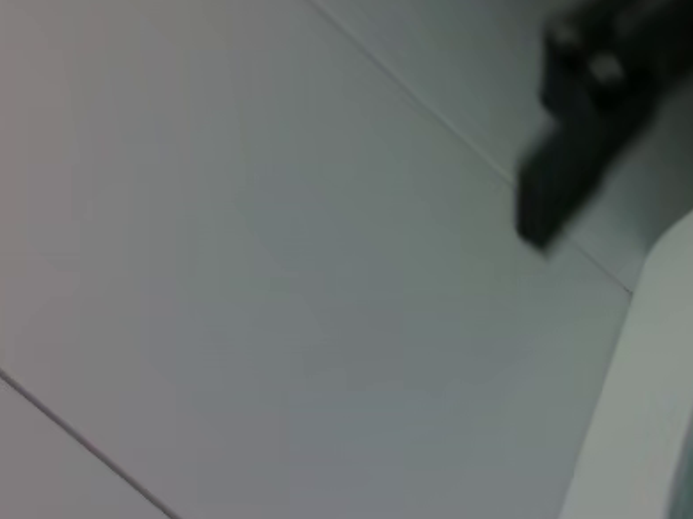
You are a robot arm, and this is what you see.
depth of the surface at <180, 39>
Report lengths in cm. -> 66.9 centimetres
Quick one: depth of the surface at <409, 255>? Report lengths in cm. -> 67.4 centimetres
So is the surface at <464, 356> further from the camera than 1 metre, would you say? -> no
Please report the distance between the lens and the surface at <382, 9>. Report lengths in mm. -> 812 millimetres
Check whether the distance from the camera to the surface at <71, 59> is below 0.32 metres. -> no
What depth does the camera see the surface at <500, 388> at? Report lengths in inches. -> 25.7 inches
